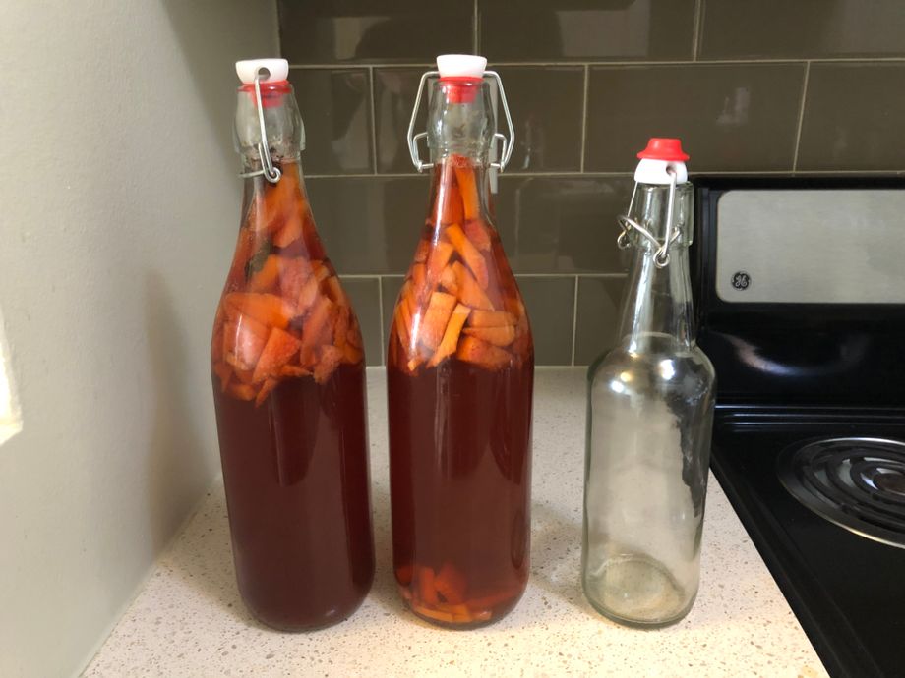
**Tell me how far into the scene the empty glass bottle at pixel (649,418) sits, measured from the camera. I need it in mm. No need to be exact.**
684

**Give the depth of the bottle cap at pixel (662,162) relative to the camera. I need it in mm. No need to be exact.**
576

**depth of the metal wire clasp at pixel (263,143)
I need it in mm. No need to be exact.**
575

